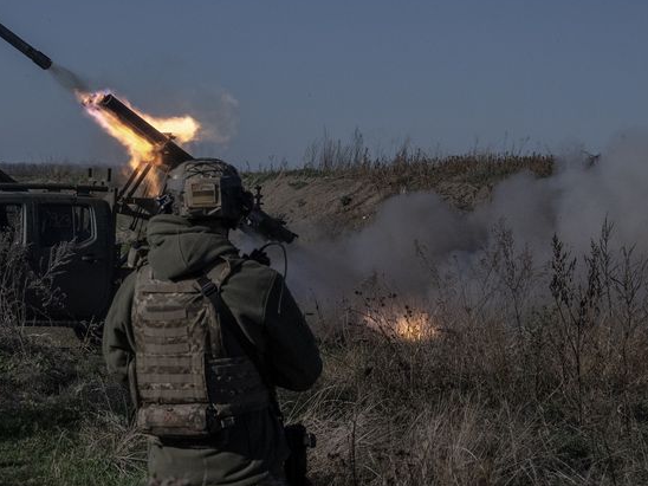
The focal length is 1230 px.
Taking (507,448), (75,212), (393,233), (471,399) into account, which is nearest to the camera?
(507,448)

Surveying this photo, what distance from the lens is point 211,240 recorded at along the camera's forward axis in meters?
4.21

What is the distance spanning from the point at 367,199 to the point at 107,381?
541 inches

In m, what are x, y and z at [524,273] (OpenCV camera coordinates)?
(1.49, 0.23, 9.29)

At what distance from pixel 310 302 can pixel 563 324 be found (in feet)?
17.5

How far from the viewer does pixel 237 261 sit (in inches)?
166

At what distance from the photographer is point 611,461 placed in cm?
669

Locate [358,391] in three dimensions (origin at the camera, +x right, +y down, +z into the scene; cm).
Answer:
(22, 94, 774)

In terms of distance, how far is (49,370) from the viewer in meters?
9.72

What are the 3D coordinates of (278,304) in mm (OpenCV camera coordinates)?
(-155, 208, 4157)

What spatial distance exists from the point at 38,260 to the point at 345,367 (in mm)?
3589

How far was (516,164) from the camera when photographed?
21.5 metres

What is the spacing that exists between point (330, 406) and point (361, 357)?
1316 mm

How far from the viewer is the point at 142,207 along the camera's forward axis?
12.6 m

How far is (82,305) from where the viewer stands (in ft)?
38.8

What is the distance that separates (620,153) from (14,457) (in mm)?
10548

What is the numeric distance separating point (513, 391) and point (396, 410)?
1188 mm

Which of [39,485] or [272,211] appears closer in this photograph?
[39,485]

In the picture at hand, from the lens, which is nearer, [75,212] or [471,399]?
[471,399]

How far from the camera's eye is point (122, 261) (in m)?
11.9

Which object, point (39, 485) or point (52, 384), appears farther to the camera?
point (52, 384)

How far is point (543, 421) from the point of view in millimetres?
7953

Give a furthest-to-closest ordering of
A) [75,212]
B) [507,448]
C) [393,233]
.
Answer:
[393,233] → [75,212] → [507,448]
